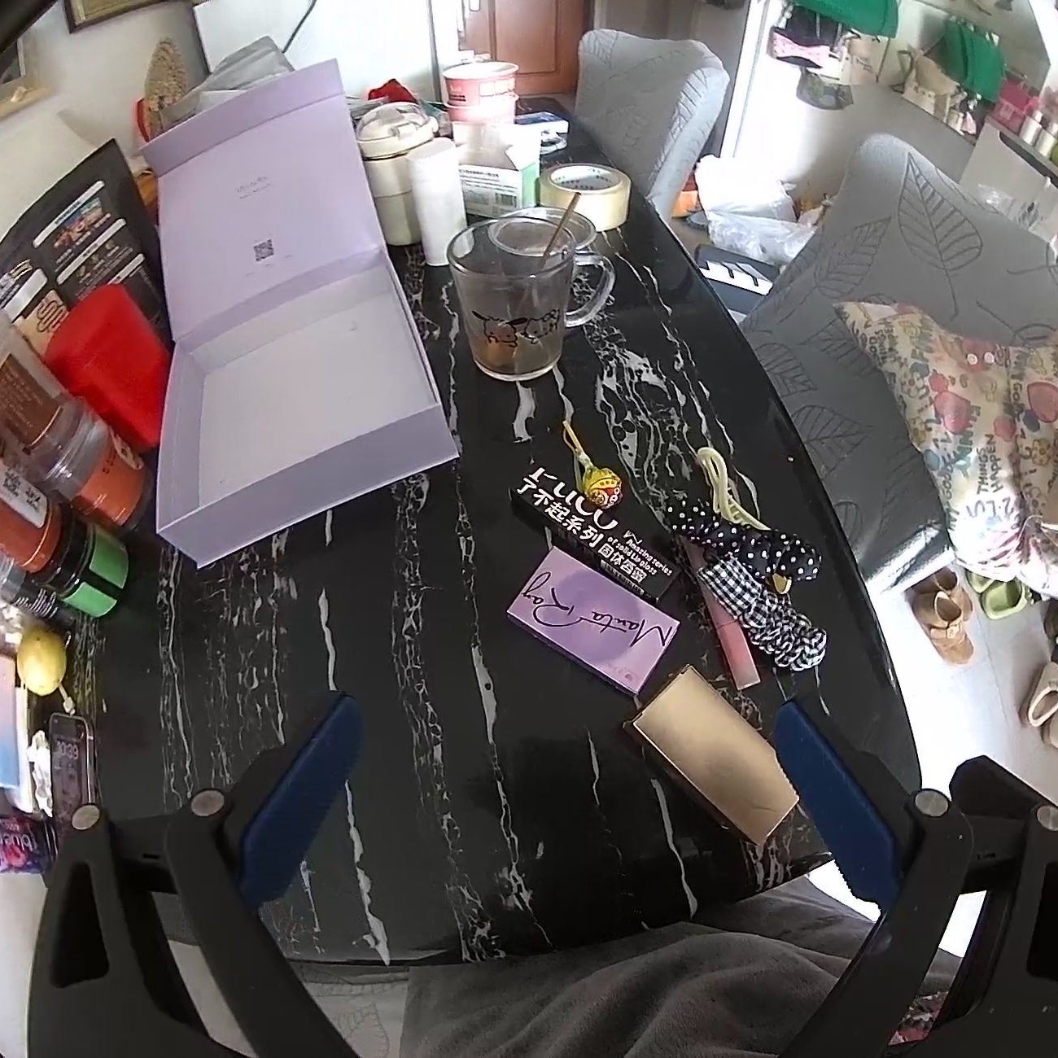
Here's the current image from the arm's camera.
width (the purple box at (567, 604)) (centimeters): 5.1
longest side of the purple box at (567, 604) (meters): 0.090
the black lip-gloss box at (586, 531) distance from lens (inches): 12.1
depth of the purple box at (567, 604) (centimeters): 29.0
